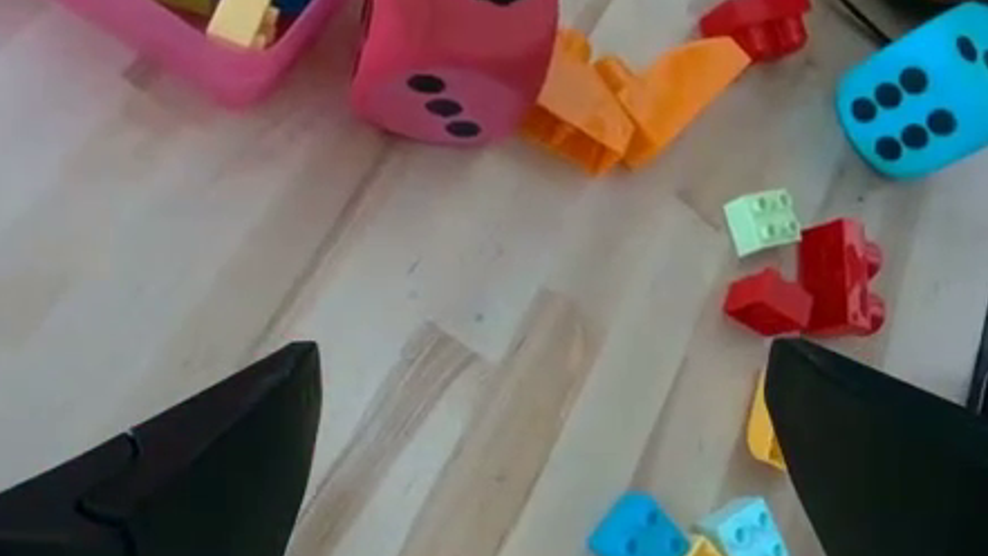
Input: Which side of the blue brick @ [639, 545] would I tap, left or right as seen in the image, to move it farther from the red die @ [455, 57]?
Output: left
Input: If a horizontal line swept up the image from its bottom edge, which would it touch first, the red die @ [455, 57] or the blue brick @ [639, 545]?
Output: the blue brick
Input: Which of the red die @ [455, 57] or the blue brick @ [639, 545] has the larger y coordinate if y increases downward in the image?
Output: the blue brick
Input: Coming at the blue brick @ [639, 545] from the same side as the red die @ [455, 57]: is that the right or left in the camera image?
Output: left
